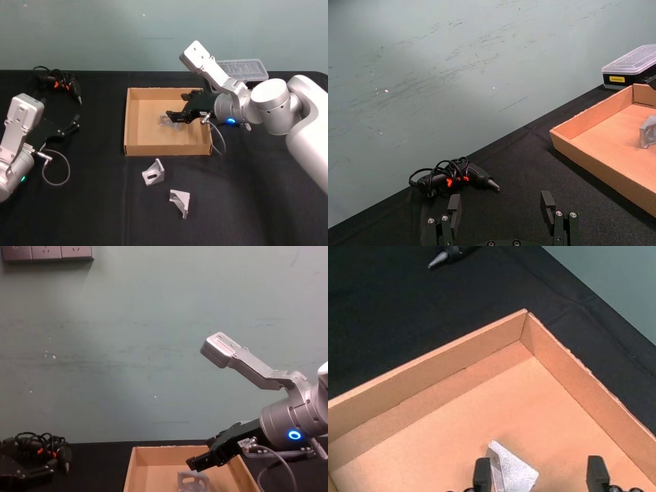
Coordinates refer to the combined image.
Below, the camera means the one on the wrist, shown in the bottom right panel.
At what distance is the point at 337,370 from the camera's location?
272 millimetres

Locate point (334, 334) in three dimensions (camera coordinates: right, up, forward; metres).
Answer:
(-0.142, 0.032, 0.292)

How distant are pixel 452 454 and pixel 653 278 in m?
0.55

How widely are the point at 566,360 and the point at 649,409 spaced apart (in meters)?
0.10

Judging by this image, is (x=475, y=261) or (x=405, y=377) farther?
(x=475, y=261)

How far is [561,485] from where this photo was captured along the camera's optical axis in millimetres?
239

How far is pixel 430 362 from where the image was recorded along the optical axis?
247 mm

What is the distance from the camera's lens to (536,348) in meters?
0.30

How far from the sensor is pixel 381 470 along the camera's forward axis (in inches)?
9.05

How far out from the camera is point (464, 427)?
0.838 feet

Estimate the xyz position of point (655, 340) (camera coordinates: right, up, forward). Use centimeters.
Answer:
(35.3, 6.1, 64.6)

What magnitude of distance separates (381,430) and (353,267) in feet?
0.64

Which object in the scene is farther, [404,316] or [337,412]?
[404,316]

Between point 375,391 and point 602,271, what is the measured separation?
1.987 ft

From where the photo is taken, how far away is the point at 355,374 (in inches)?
10.73

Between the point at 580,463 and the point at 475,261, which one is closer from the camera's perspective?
the point at 580,463

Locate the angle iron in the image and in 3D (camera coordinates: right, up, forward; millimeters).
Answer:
[512, 482], at (13, -72, 201)

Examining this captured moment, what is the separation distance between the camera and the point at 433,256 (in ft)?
1.21
